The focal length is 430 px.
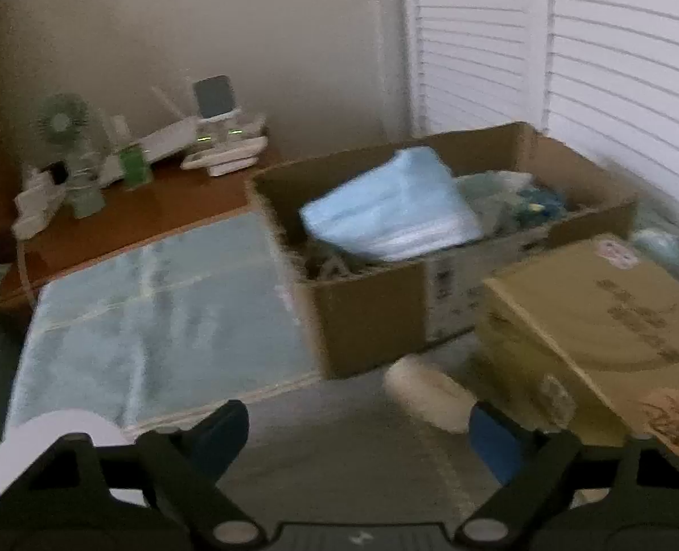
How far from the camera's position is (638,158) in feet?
1.119

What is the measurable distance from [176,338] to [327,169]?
15.4 centimetres

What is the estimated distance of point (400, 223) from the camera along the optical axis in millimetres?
195

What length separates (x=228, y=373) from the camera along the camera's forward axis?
235 mm

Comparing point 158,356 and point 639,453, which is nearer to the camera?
point 639,453

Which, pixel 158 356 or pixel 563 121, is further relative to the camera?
pixel 563 121

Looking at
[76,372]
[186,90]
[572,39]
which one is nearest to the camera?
[76,372]

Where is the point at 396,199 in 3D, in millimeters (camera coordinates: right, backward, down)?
(26, -193, -35)

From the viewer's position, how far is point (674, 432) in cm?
10.4

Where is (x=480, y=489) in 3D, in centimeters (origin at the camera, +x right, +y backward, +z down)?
(6.1, -16.0, 9.3)

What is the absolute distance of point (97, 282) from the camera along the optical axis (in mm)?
330

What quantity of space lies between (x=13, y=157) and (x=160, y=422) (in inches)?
32.26

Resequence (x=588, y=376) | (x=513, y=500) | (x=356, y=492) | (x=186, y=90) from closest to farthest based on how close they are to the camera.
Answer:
(x=513, y=500)
(x=588, y=376)
(x=356, y=492)
(x=186, y=90)

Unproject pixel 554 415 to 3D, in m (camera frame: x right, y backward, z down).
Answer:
(0.090, -0.154, 0.058)

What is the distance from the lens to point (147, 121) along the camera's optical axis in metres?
0.765

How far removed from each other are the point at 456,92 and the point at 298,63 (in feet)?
1.089

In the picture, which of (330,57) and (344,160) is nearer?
(344,160)

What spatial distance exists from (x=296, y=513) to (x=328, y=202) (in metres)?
0.147

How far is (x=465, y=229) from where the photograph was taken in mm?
186

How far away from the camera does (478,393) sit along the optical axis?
20.1 centimetres

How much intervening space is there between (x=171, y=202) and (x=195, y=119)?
25.5 centimetres

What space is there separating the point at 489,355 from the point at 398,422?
0.057 metres

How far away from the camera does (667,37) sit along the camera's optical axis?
0.250 m
